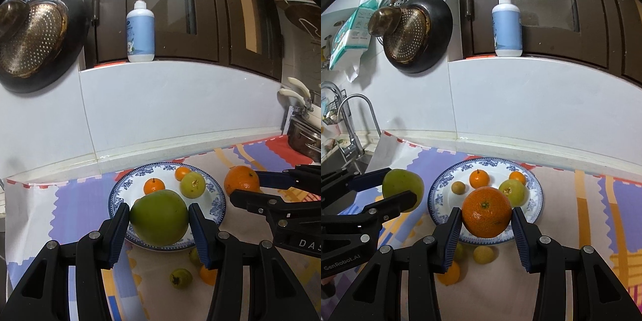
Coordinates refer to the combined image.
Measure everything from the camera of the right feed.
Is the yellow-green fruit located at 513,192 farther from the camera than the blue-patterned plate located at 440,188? no
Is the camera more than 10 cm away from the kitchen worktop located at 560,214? yes
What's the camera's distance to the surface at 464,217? 11.2 cm
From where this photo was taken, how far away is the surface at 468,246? 20.7 cm
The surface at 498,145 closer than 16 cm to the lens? no
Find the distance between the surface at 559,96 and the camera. 25.9 cm
